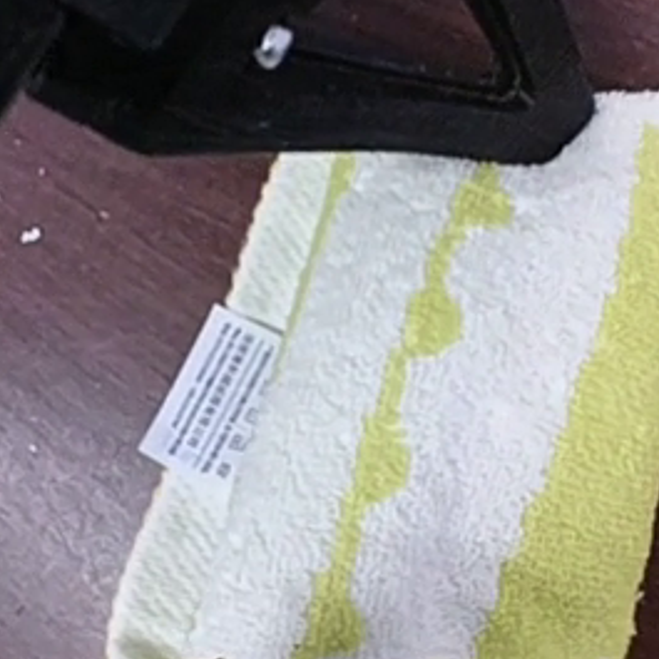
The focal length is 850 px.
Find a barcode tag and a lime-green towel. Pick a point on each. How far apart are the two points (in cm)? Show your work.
Barcode tag: at (200, 433), depth ≈ 15.3 cm
Lime-green towel: at (443, 496), depth ≈ 12.7 cm
Offset in the image plane ≈ 4.1 cm
Depth offset = 15.3 − 12.7 = 2.6 cm
Total distance = √(offset in the image plane² + depth offset²) = √(4.1² + 2.6²) = 4.9 cm
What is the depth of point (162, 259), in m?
0.179
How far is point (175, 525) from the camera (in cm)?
14.7
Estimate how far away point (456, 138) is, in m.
0.127
